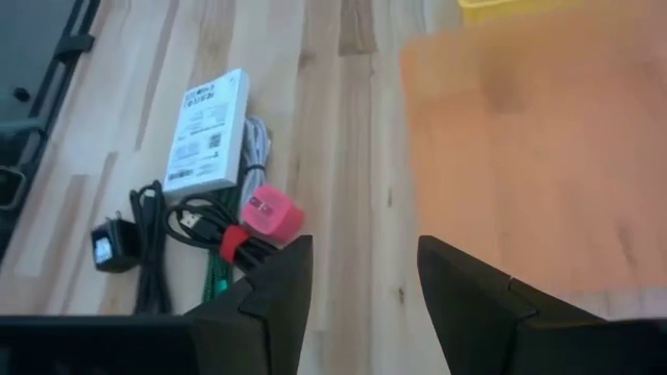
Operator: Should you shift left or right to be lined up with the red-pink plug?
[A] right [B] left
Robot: [B] left
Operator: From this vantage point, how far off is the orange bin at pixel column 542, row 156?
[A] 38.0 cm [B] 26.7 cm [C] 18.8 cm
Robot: [B] 26.7 cm
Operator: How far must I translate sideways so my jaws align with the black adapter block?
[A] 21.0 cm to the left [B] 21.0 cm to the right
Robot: [A] 21.0 cm to the left
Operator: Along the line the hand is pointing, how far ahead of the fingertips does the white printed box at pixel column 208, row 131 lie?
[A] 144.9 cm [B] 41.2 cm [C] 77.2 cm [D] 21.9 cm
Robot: [D] 21.9 cm
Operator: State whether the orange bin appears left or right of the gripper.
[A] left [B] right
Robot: [B] right
